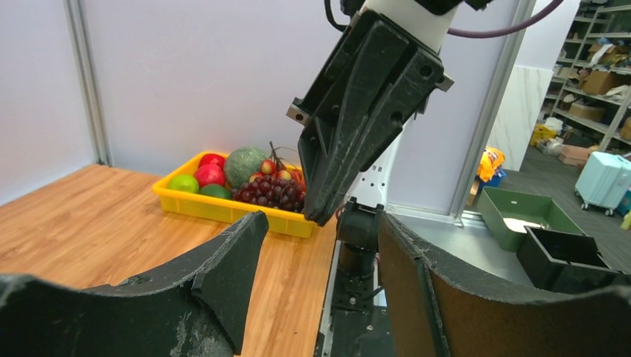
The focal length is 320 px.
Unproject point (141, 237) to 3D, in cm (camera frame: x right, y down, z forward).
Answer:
(-35.7, 11.2, 63.5)

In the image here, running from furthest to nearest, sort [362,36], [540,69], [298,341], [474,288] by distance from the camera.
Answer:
[540,69]
[298,341]
[362,36]
[474,288]

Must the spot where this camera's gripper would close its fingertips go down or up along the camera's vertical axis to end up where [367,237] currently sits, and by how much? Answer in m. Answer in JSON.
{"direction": "down", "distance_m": 0.074}

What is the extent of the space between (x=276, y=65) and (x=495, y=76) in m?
0.504

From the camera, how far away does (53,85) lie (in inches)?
30.16

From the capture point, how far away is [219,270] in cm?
8.9

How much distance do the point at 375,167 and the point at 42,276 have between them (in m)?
0.573

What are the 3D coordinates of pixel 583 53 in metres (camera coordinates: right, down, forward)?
(3.905, -1.912, 4.733)

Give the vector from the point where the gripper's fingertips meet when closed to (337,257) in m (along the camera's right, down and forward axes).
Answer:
(0.034, 0.136, 0.499)

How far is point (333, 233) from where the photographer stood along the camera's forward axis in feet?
2.375

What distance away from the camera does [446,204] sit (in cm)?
86.0

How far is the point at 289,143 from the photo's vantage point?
869 millimetres

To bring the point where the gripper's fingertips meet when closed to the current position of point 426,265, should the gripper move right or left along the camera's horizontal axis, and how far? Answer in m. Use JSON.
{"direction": "right", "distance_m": 0.030}

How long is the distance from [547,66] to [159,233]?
4.093 meters

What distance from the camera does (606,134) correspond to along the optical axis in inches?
150.06

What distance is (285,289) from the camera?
557 millimetres

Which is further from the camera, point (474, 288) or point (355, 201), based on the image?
point (355, 201)

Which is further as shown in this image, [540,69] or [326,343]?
[540,69]

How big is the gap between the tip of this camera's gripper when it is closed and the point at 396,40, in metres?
0.114

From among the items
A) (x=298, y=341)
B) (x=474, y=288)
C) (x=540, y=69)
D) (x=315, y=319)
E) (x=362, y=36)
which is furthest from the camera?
(x=540, y=69)

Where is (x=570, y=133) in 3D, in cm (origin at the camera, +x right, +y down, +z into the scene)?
(363.4, -70.2, 464.2)

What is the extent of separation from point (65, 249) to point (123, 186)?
0.252 meters

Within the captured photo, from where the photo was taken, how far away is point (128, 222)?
2.210 feet

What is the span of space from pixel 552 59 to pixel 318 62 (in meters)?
3.698

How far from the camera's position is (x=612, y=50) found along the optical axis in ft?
14.151

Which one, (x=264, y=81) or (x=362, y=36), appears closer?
(x=362, y=36)

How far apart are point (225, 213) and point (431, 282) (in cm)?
65.7
